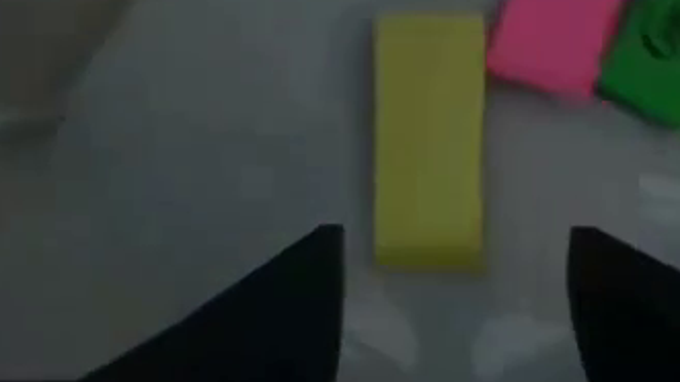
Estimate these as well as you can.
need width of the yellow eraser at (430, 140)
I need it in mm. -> 20 millimetres
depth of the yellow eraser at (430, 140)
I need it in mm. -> 124 millimetres
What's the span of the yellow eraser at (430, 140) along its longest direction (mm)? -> 48 millimetres
